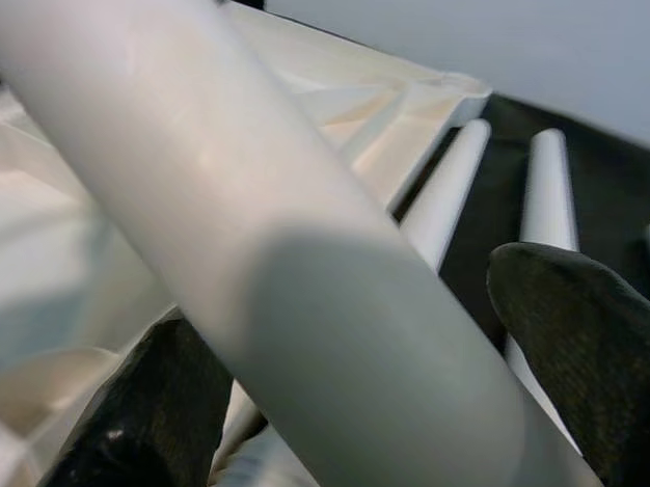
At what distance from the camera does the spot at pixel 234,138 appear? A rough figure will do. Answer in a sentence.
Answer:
The camera is 3 inches from the spot at pixel 234,138.
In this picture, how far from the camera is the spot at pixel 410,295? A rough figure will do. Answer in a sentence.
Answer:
Its depth is about 3 inches.
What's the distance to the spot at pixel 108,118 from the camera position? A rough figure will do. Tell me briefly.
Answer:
Roughly 3 inches.
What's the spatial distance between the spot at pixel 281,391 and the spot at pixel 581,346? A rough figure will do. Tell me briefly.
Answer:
Roughly 2 inches.
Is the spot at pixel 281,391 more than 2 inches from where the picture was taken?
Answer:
yes
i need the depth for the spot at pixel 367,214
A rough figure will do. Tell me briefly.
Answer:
Around 3 inches.
